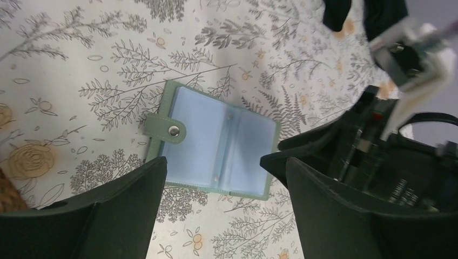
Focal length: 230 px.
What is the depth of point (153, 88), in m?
0.229
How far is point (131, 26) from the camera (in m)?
0.220
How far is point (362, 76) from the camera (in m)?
0.436
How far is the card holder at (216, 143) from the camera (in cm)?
24.8
